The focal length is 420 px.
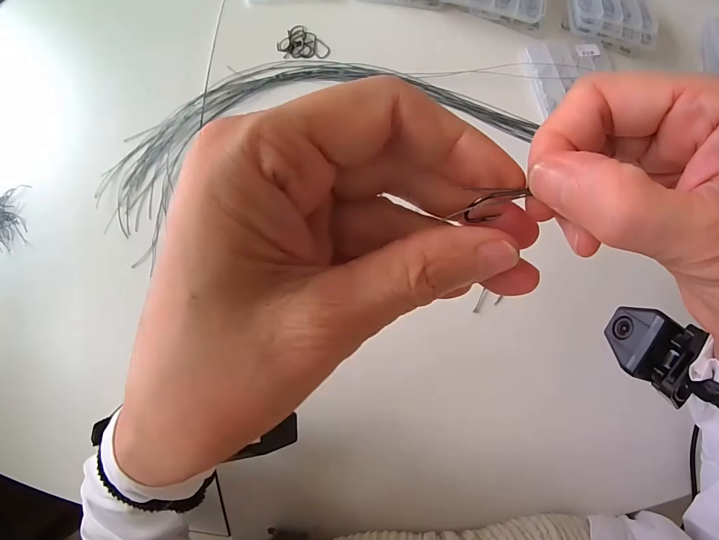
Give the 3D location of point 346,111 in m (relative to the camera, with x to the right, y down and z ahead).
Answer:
(-0.004, -0.034, 0.085)

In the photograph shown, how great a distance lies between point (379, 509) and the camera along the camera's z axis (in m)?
0.249

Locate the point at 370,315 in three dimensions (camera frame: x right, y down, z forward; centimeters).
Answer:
(0.2, 1.0, 9.1)

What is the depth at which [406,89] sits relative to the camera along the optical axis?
0.291 ft

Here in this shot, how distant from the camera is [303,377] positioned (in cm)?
8.5

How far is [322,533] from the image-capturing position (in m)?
0.242

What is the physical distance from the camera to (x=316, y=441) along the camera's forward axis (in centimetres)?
24.7

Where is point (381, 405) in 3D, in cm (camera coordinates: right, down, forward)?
(1.2, 8.3, 24.6)

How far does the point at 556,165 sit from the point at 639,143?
3.6 cm

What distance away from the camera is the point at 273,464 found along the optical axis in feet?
0.821

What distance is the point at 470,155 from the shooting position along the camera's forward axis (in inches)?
3.73

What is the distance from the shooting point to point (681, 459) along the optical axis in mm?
253

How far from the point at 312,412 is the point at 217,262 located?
18.9 centimetres

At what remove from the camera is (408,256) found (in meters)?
0.095
